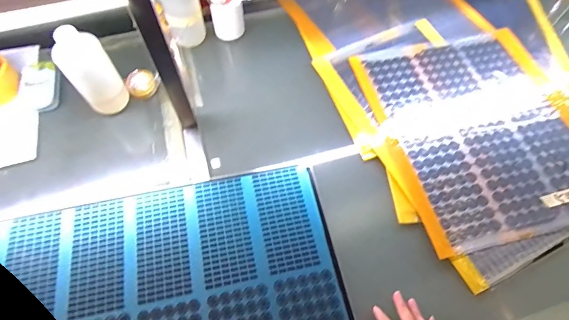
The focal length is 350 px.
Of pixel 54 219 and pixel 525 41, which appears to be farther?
pixel 525 41

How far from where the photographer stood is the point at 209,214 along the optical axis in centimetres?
58.1

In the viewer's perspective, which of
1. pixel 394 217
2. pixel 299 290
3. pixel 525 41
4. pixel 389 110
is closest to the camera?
pixel 299 290

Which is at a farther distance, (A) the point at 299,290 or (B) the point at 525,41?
(B) the point at 525,41

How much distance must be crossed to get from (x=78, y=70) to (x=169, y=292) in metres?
0.41

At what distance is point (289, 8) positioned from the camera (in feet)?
2.63

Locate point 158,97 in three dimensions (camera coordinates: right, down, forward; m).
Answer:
(-0.254, -0.126, 0.699)

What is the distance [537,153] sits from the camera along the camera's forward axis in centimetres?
62.6

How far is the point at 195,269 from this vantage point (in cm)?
53.5

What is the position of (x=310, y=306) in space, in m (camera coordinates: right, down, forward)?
(0.038, 0.215, 0.510)

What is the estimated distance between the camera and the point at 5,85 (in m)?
0.67

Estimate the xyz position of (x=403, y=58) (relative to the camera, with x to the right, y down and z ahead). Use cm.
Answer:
(25.3, -21.6, 73.9)

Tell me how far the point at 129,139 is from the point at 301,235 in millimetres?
387

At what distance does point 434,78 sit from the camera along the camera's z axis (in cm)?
71.5

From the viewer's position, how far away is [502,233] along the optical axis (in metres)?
0.56

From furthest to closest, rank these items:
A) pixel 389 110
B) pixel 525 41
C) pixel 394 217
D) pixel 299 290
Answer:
pixel 525 41, pixel 389 110, pixel 394 217, pixel 299 290

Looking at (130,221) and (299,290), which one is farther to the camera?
(130,221)

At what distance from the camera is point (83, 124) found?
661 millimetres

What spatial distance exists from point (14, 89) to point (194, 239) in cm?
48.5

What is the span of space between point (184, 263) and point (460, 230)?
1.455 feet

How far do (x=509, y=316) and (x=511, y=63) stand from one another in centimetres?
51.6

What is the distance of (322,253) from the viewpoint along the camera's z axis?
21.57 inches

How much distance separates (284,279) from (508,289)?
341mm
